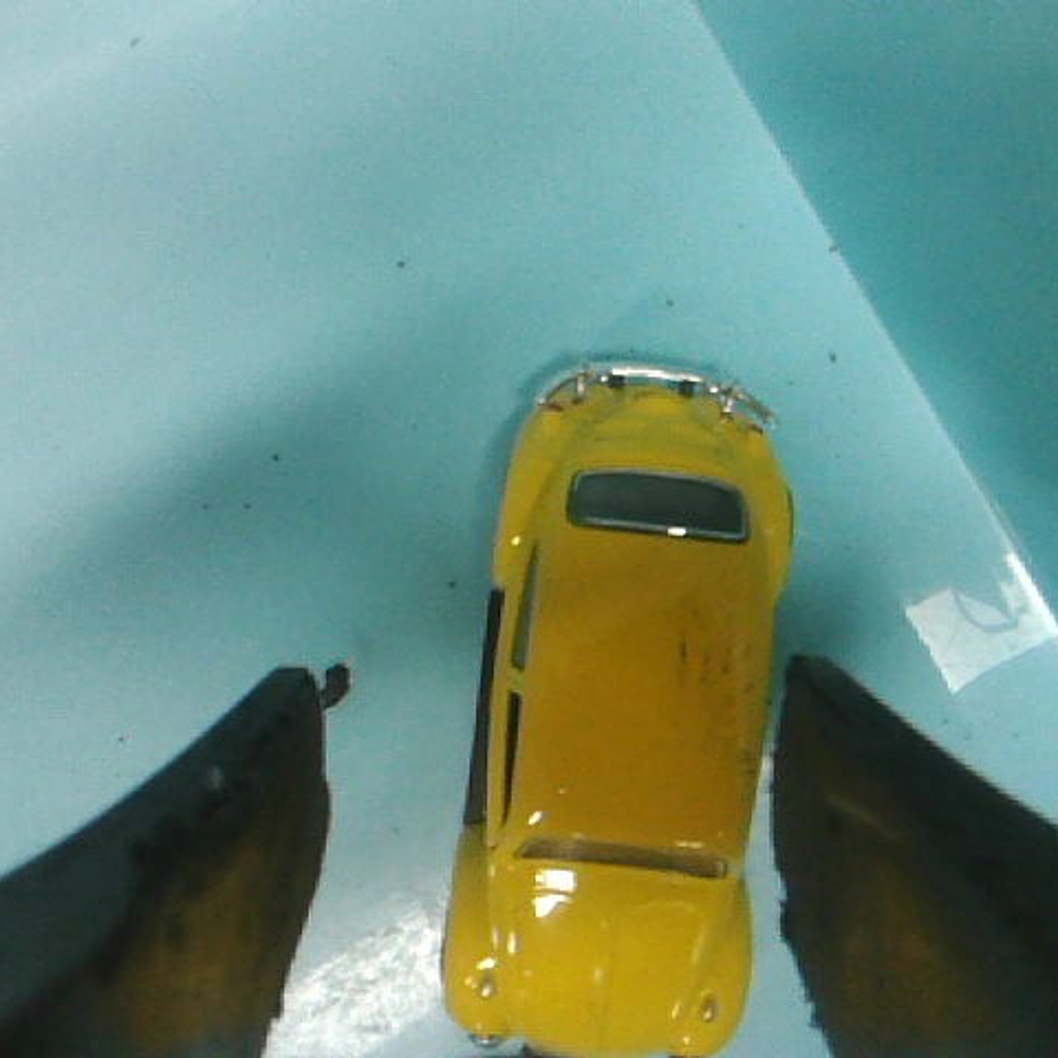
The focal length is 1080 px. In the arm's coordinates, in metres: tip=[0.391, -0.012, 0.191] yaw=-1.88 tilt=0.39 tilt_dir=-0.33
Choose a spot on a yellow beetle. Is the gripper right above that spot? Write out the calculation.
Yellow beetle: pixel (598, 935)
Where the gripper would land: (531, 731)
Error right in the picture ≈ 0.011 m
Error up in the picture ≈ -0.029 m
Picture right, in the arm's axes = (cos(yaw), sin(yaw)) = (cos(-1.88), sin(-1.88)) = (-0.304, -0.953)
Picture up, in the arm's axes = (-sin(yaw), cos(yaw)) = (0.953, -0.304)
Move = error right × picture right + error up × picture up = 0.011 × (-0.304, -0.953) + (-0.029) × (0.953, -0.304) = (-0.031, -0.002) m
New position = tip + move = (0.391, -0.012) + (-0.031, -0.002) = (0.360, -0.014) m
Distance to move = √((-0.031)² + (-0.002)²) = 0.031 m
Lined up (within 0.02 m)? 0.031 ≥ 0.02, so no
